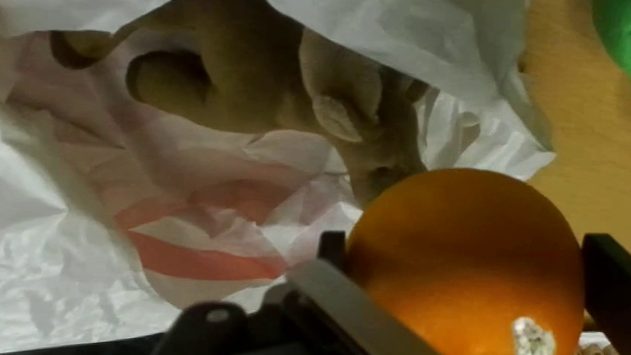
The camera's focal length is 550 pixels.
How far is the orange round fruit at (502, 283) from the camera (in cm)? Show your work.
Actual span ≈ 6.4 cm
Edge pixels: (386, 191), (577, 342)
Span in the image = sqrt((577 - 386)^2 + (342 - 191)^2) = 243 px
Depth = focal length * actual span / span in the image = 550 * 6.4 / 243 = 14.5 cm
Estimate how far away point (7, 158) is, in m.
0.245
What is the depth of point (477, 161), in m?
0.313
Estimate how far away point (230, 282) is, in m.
0.344
